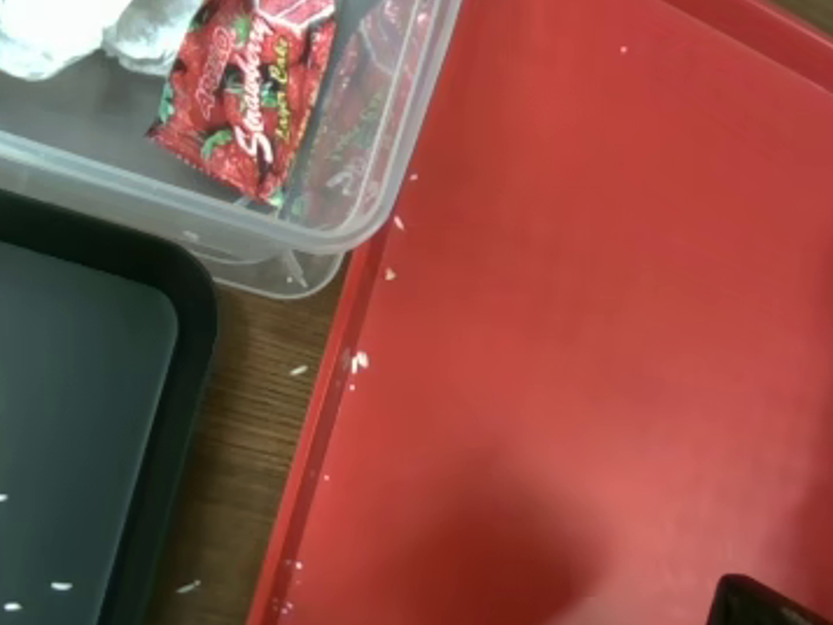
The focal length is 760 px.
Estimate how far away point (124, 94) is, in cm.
26.9
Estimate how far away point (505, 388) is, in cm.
31.4
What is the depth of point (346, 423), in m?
0.293
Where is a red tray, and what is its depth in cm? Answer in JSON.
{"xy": [619, 427], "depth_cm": 33.1}
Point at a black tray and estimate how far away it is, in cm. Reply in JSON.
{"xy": [92, 318], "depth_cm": 26.7}
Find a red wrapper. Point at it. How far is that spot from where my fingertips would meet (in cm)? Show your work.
Where the fingertips would meet: at (338, 616), depth ≈ 9.5 cm
Red wrapper: at (253, 54), depth ≈ 27.2 cm
Forward = object depth − fingertip depth = 27.2 − 9.5 = 17.7 cm
Right of the fingertips ≈ -3.3 cm
Down from the fingertips ≈ -13.9 cm
Total distance = √(forward² + right² + down²) = √(17.7² + (-3.3)² + (-13.9)²) = 22.7 cm
